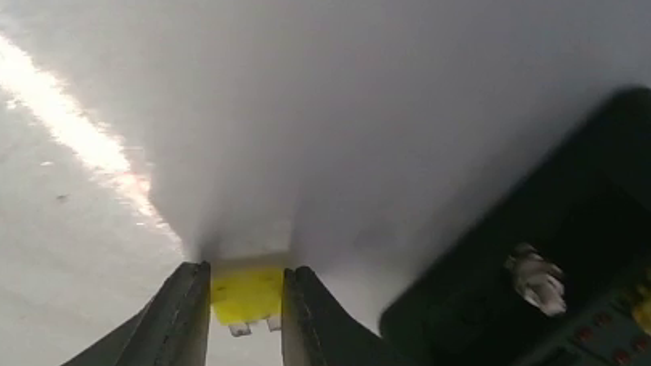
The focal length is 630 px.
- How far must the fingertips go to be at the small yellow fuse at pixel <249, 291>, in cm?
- roughly 0.6 cm
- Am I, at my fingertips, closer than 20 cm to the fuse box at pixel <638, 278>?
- yes
